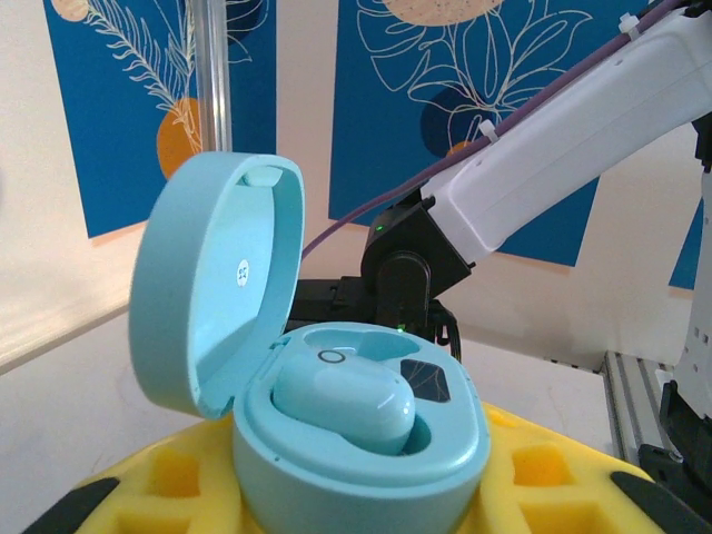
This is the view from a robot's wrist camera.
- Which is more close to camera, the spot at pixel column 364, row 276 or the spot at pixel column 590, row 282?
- the spot at pixel column 364, row 276
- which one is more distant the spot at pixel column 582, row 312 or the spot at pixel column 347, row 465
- the spot at pixel column 582, row 312
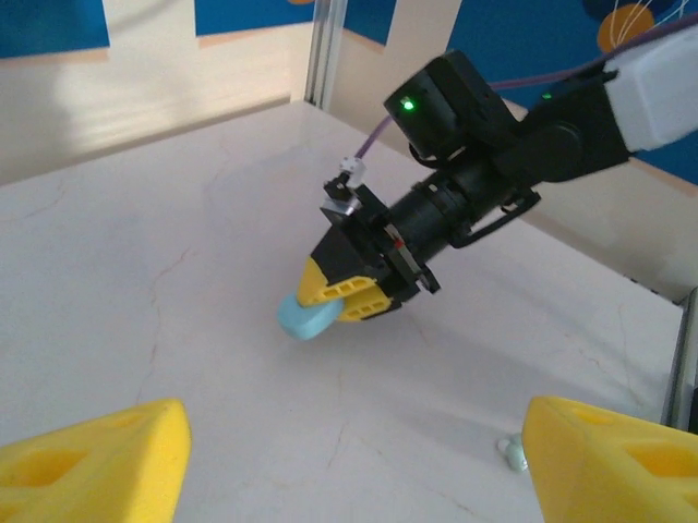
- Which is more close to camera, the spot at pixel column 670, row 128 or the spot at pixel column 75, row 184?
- the spot at pixel column 670, row 128
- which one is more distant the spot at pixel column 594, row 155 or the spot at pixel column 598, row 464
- the spot at pixel column 594, row 155
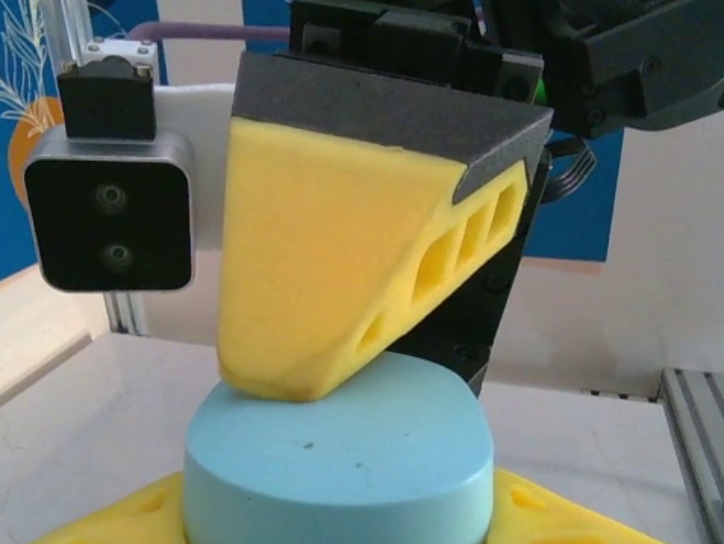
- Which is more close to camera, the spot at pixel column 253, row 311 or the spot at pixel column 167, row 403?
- the spot at pixel column 253, row 311
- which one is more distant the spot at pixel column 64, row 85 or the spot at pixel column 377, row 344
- the spot at pixel column 64, row 85
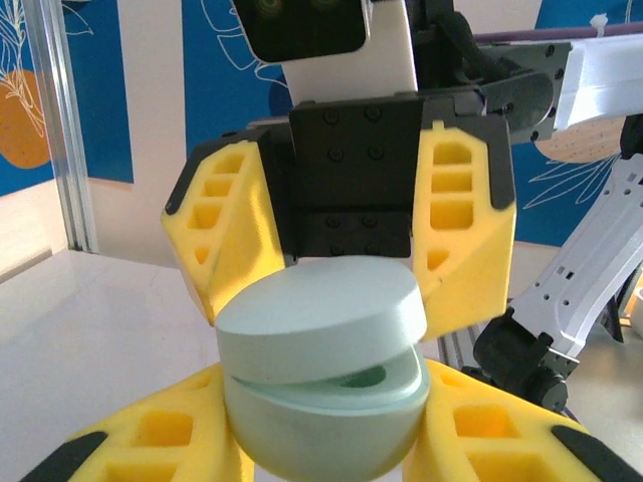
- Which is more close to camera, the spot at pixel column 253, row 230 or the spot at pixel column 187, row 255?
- the spot at pixel column 187, row 255
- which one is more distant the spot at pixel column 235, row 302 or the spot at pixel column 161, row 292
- the spot at pixel column 161, row 292
